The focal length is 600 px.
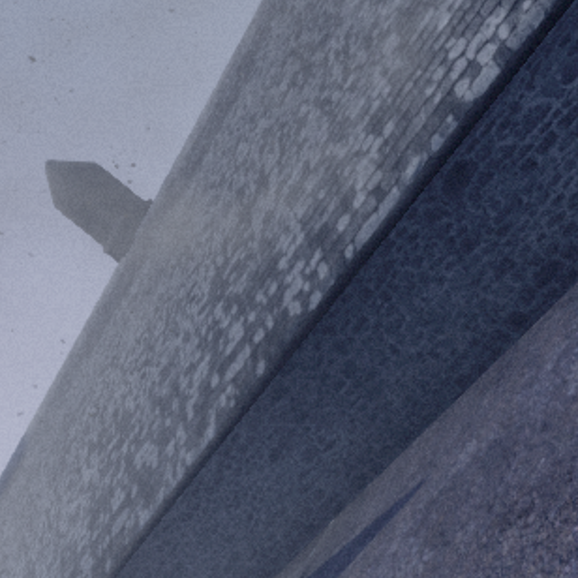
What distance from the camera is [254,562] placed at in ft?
48.0

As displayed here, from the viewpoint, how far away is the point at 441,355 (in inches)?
404

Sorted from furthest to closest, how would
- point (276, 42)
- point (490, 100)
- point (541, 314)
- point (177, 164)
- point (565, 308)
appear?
point (177, 164) > point (276, 42) > point (541, 314) > point (565, 308) > point (490, 100)

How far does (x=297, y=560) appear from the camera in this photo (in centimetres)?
1361

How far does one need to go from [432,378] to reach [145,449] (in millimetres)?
8526

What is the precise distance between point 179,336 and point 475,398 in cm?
860

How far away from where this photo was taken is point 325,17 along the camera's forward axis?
1225 centimetres

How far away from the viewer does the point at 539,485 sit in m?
6.12

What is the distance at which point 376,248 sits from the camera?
9.82 m

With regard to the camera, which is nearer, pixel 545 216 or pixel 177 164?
pixel 545 216

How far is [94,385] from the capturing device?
21.5 metres

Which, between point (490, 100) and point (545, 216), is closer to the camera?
point (490, 100)

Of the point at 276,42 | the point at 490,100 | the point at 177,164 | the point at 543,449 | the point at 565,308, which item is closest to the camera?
the point at 543,449

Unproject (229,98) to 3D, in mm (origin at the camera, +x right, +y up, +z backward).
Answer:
(-1607, 5372, -16548)

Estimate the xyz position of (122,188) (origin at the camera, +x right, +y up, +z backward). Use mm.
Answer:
(-5552, 3620, -21492)

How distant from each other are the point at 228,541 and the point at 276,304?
19.4 feet

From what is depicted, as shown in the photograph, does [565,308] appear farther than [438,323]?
No

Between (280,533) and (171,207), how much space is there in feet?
32.3

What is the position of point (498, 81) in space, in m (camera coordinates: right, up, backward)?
(2.89, 2.88, -7.66)

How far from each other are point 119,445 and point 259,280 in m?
7.85

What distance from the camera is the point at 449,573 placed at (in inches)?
268

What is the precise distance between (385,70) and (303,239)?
11.5ft

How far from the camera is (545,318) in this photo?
898cm
